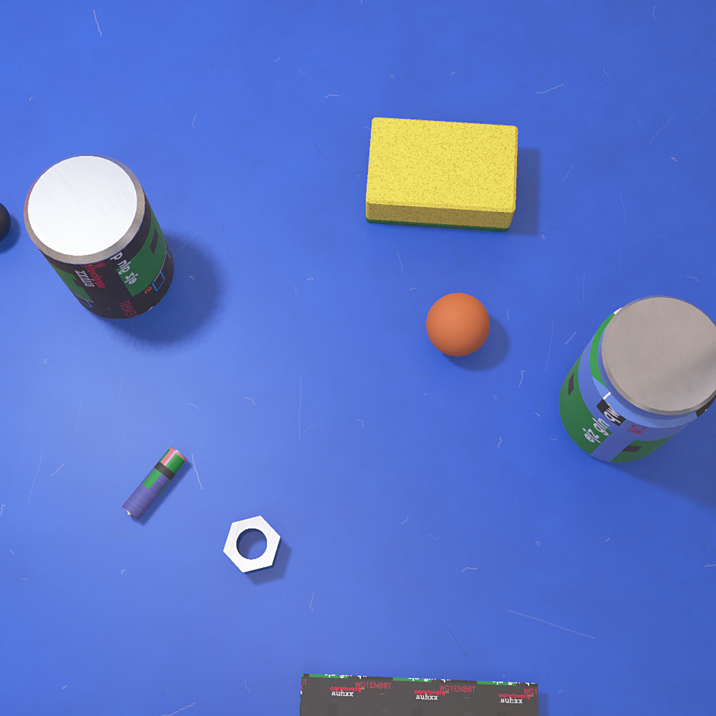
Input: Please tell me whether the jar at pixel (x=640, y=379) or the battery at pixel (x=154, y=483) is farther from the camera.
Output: battery
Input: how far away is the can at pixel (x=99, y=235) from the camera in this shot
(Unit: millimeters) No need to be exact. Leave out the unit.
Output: 625
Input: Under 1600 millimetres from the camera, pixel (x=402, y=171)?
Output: Yes.
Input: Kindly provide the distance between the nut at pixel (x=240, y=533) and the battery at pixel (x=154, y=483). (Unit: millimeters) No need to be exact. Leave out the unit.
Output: 66
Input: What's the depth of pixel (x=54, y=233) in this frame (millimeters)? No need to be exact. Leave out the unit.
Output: 626
